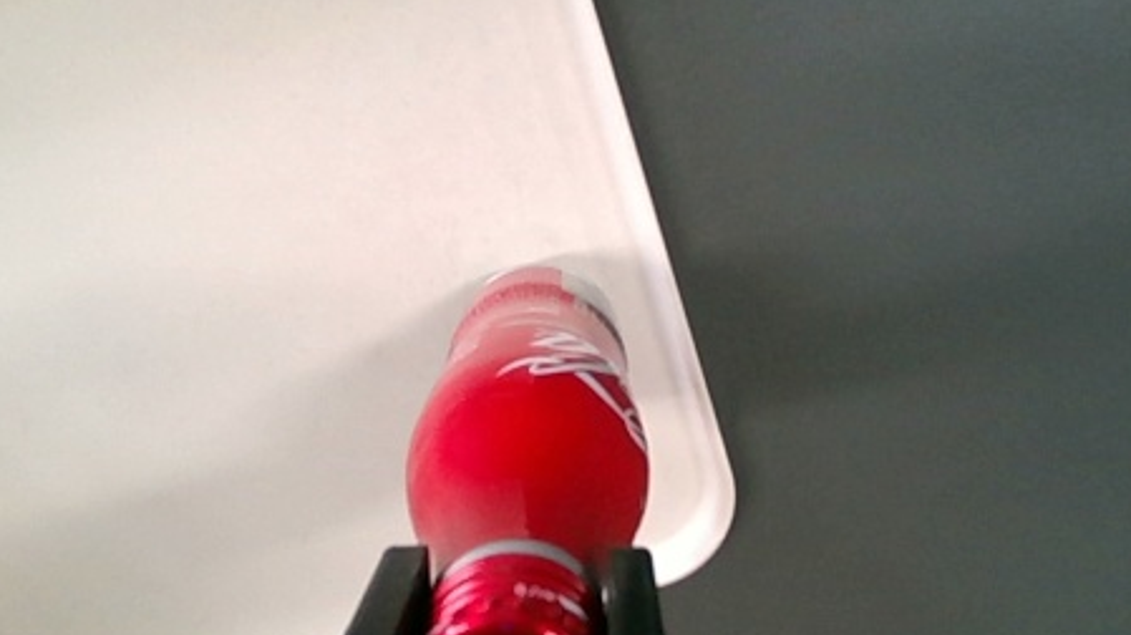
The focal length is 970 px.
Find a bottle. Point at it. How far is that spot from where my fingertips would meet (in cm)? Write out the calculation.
Where the fingertips would meet: pixel (504, 602), depth ≈ 15.5 cm
Bottle: pixel (530, 462), depth ≈ 17.4 cm
Ahead = object depth − fingertip depth = 17.4 − 15.5 = 1.9 cm
Right of the fingertips ≈ 0.3 cm
Down from the fingertips ≈ -1.9 cm
Total distance = √(ahead² + right² + down²) = √(1.9² + 0.3² + (-1.9)²) = 2.7 cm
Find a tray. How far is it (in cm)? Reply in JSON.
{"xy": [137, 192], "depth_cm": 30.9}
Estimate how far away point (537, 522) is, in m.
0.16
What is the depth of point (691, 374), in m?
0.33
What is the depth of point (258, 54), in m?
0.30
